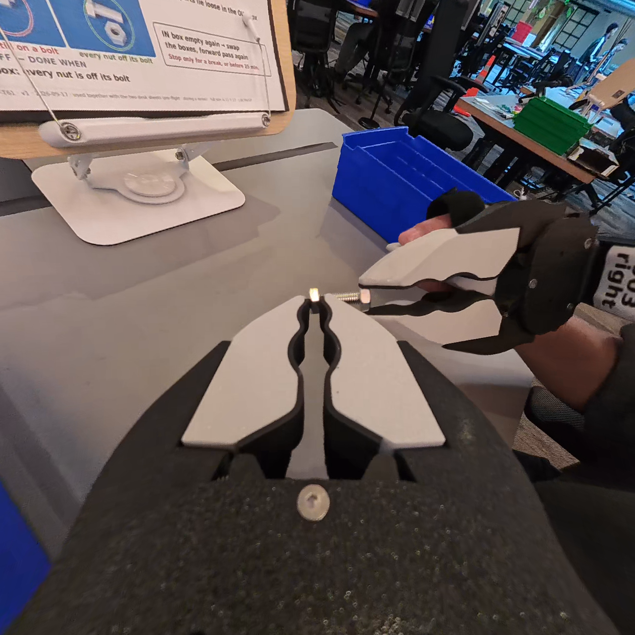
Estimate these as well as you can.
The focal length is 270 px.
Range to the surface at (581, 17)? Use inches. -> About 171.0 inches.
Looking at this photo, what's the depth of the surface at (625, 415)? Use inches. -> It's roughly 10.7 inches from the lens.
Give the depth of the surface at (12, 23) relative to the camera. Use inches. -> The depth is 7.0 inches.
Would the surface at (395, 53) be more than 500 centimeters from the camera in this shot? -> no
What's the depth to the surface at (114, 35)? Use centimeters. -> 21.3 centimeters, roughly.
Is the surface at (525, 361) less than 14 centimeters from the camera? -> no
